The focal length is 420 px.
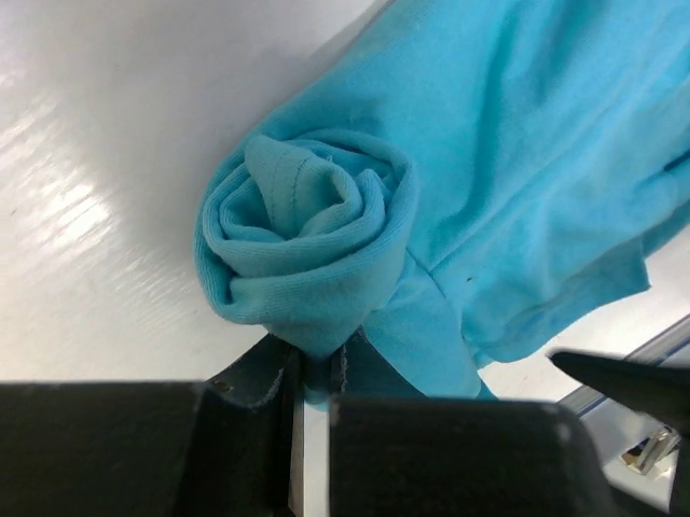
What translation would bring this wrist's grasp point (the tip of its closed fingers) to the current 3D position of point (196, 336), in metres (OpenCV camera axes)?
(-0.048, 0.010, 0.006)

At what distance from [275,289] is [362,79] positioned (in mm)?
61

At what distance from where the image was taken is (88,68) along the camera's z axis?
0.09 m

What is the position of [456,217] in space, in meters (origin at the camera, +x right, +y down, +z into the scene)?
(0.043, -0.017, 0.159)

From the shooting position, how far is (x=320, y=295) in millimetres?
97

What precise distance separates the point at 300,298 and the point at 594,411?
0.47m

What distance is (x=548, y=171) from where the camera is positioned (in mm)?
159

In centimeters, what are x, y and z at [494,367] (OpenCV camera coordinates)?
(10.3, 7.3, 28.8)

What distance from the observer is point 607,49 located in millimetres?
132

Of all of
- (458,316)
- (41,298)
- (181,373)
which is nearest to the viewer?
(41,298)

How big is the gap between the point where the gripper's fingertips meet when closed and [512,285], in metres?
0.11

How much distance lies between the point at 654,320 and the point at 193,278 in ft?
1.30

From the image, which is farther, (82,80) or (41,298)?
(41,298)

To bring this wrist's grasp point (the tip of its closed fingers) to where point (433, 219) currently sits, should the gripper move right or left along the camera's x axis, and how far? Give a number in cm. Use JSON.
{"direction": "right", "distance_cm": 4.0}

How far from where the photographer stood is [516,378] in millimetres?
318

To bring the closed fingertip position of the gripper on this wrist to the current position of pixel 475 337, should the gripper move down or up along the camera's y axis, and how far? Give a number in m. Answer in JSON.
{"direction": "down", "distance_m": 0.023}

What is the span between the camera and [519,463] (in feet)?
0.10

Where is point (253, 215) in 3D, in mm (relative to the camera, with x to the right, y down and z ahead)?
(-23, -12, 110)

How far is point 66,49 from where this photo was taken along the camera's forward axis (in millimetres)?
87

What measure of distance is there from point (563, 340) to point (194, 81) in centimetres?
30.2

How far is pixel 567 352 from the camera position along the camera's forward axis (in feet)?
0.70

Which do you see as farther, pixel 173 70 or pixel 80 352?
pixel 80 352

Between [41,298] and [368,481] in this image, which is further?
[41,298]

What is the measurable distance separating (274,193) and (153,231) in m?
0.04

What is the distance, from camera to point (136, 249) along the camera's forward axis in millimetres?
123

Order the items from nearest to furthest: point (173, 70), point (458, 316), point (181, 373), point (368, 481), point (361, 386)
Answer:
point (368, 481), point (361, 386), point (173, 70), point (181, 373), point (458, 316)
